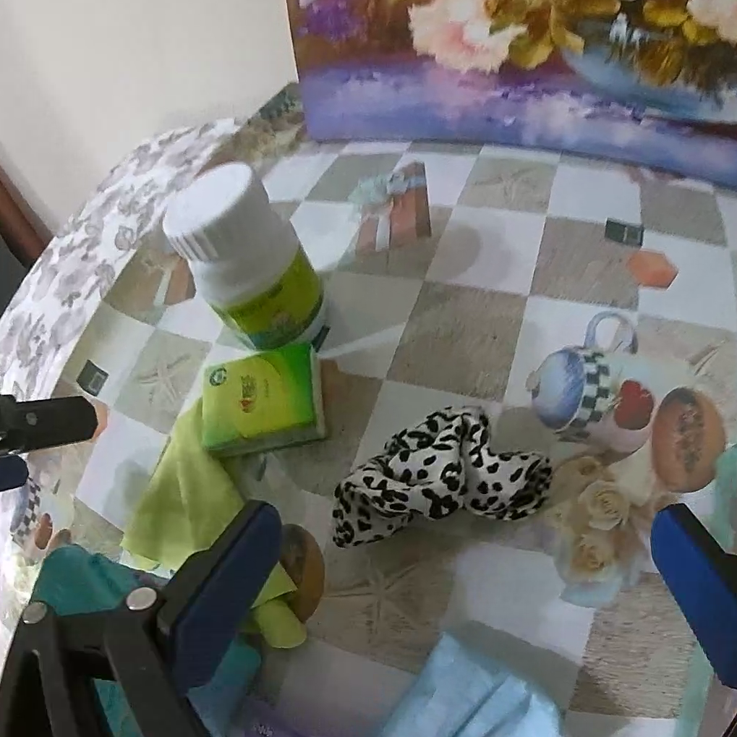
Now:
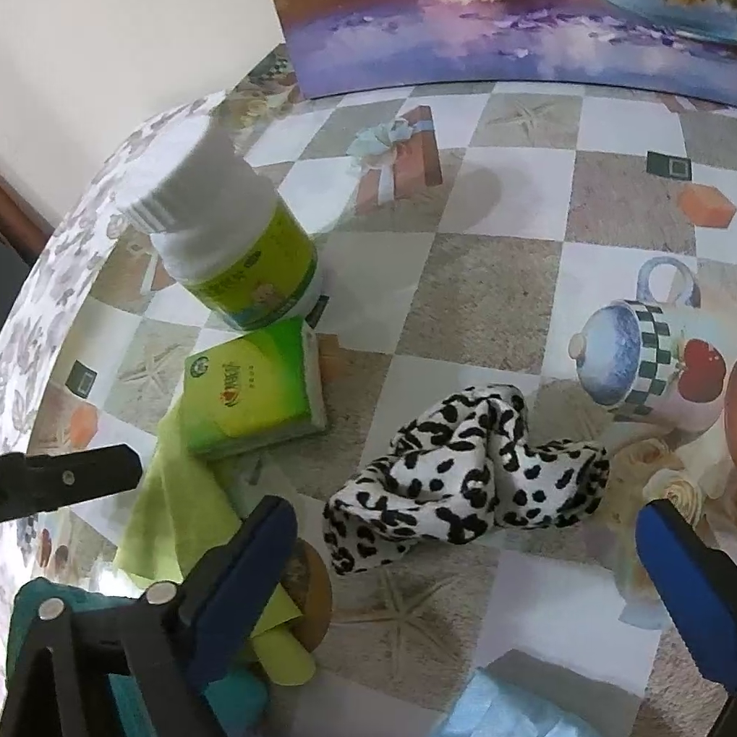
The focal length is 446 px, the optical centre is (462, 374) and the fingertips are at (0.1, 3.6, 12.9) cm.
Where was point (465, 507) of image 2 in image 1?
[443, 489]
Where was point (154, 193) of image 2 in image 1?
[205, 228]
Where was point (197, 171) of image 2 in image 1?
[240, 215]
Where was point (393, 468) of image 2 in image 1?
[390, 461]
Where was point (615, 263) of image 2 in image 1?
[570, 315]
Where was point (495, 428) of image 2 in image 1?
[466, 437]
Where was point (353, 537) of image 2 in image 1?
[355, 513]
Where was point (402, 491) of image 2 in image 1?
[397, 477]
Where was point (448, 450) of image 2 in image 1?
[432, 450]
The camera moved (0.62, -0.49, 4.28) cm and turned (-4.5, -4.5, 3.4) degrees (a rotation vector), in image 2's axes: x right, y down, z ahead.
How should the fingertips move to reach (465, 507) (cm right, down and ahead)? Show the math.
Same point in image 1: (443, 489)
Lens distortion: small
Corrected for the turn = (443, 489) rotated by (4.5, 4.5, -3.4) degrees = (484, 452)
Parallax in y = 452 - 507 = -55 px
Pixels from centre = 452 - 374 = 78 px
Depth = (focal length * move down - pixels from centre * move ahead) / parallax = (446 * (-0.49) - 78 * 4.28) / (-55) = (-218.54 - 333.84) / (-55) = -552.38 / (-55) = 10.0 cm
Right of the camera = (x - centre x) * depth / focal length = (465 - 462) * 10.0 / 446 = 0.1 cm
Down from the camera = (y - centre y) * depth / focal length = (507 - 374) * 10.0 / 446 = 3.0 cm
Offset = (right, down, depth) - fingertips = (0.1, 3.0, 10.0) - (0.1, 3.6, 12.9) = (0.0, -0.6, -2.9) cm
Is that point where the fingertips would close? maybe
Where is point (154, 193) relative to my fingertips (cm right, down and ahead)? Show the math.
Same point in image 1: (205, 228)
Lens distortion: too large to triangulate
Estimated depth: about 11.5 cm
Right of the camera: about -10.4 cm
Down from the camera: about -6.1 cm
Offset = (right, down, depth) - fingertips = (-10.4, -6.1, 11.5) - (0.1, 3.6, 12.9) = (-10.5, -9.7, -1.4) cm
Is that point where the fingertips would close? no
